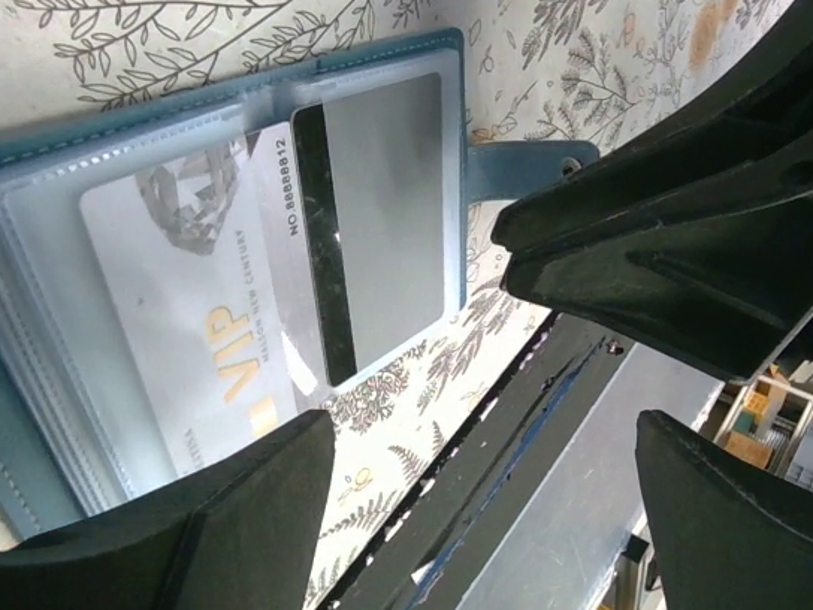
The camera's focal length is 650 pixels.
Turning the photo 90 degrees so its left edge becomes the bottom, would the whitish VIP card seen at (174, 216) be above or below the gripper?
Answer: Below.
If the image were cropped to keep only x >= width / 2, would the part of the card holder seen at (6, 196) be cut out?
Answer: Yes.
